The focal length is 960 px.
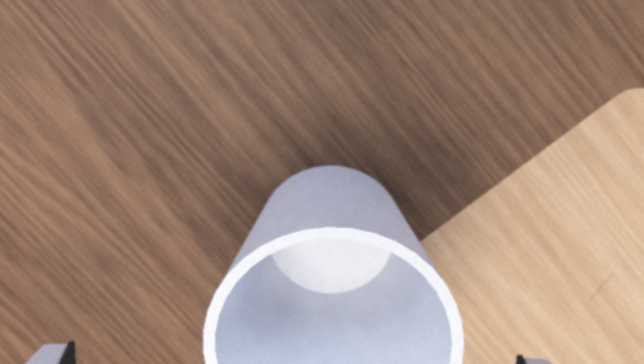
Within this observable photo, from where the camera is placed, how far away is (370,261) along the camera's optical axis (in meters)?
0.34

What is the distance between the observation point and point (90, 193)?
0.33 meters

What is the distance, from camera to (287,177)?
0.33 meters

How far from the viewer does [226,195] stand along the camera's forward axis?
1.098ft

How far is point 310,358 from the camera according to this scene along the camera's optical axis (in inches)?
12.17

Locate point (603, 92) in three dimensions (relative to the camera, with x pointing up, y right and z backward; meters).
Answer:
(0.030, 0.094, -0.322)

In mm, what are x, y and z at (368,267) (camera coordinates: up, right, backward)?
(-30, 16, -339)

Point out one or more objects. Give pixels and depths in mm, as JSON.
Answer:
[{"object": "cup", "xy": [332, 318], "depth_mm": 329}]

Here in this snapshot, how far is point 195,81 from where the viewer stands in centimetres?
32.0

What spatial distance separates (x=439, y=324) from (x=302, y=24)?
0.354 ft

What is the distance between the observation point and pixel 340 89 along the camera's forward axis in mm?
321

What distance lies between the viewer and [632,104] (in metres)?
0.32
